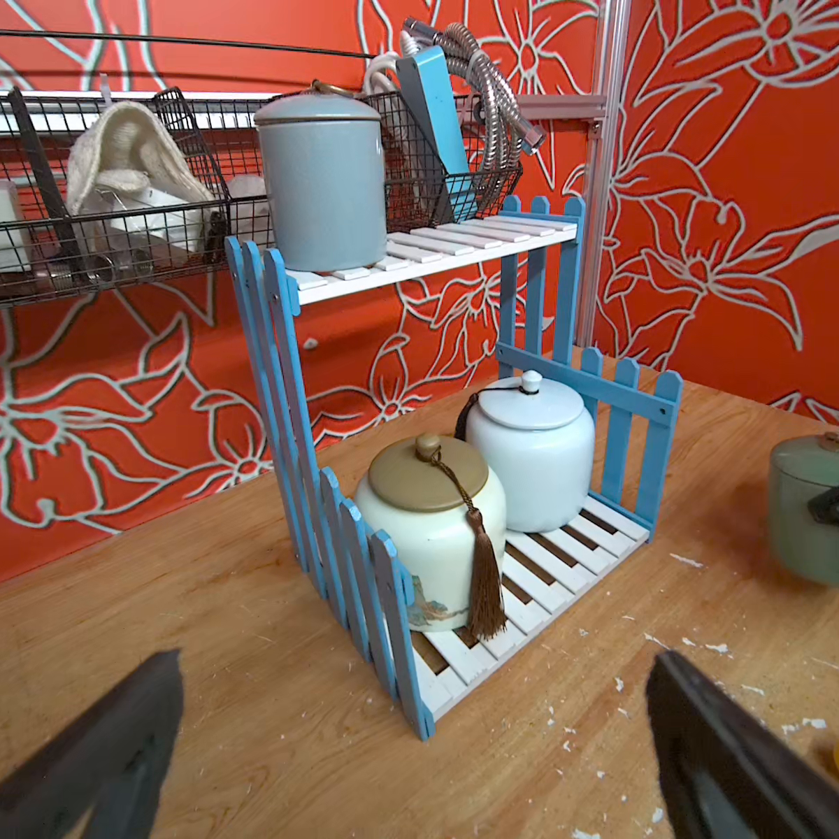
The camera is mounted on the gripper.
Looking at the grey-blue tea canister at [321, 189], how wide is it?
1: 7.3 cm
2: 3.6 cm
3: 29.8 cm
4: 14.8 cm
-> 1
Between the upright sage green canister at [824, 553] and the grey-blue tea canister at [321, 189], which is at greater depth?
1: the upright sage green canister
2: the grey-blue tea canister
-> 1
